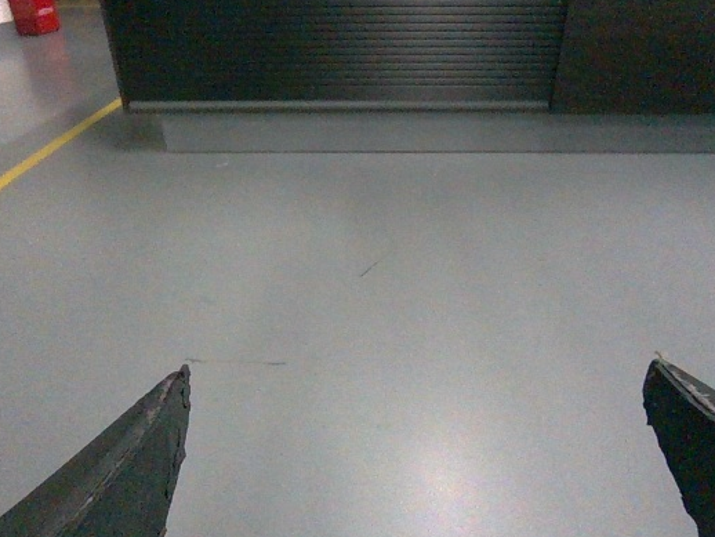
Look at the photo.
camera-to-spot at pixel (403, 37) distance (mm) = 1588
point-to-point distance the spot at pixel (468, 523)–the spot at pixel (403, 37) (mm) = 1330
distance from camera to the spot at pixel (418, 476) (mm) = 759
the spot at pixel (100, 450) camera depth (mm) = 79
dist the spot at pixel (396, 505) to the spot at pixel (66, 515) (mm) = 720
the spot at pixel (66, 515) camera depth (mm) = 68
camera range to the spot at pixel (82, 487) (mm) = 72
